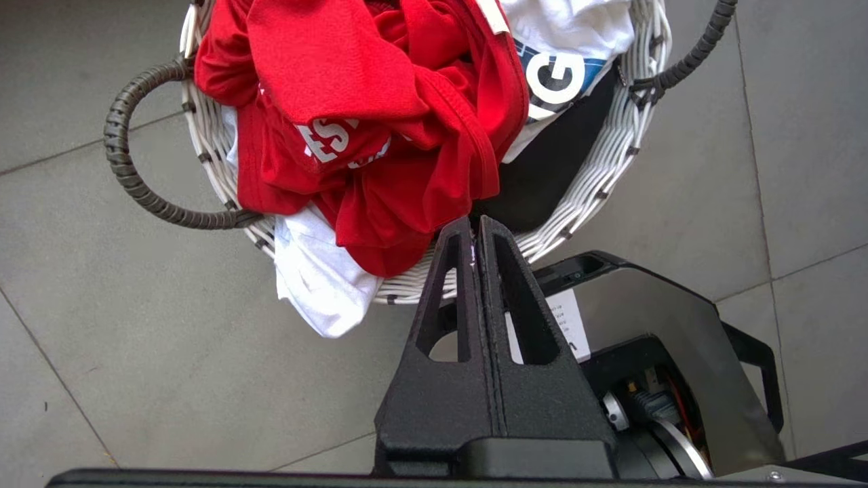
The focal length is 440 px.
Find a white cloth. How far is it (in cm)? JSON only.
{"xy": [329, 289], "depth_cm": 35.7}
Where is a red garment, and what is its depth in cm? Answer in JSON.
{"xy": [378, 97], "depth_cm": 22.2}
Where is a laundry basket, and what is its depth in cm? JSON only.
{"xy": [646, 80], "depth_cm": 34.1}
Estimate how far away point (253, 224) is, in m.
0.359
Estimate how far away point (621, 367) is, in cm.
52.8
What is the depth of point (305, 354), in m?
0.732
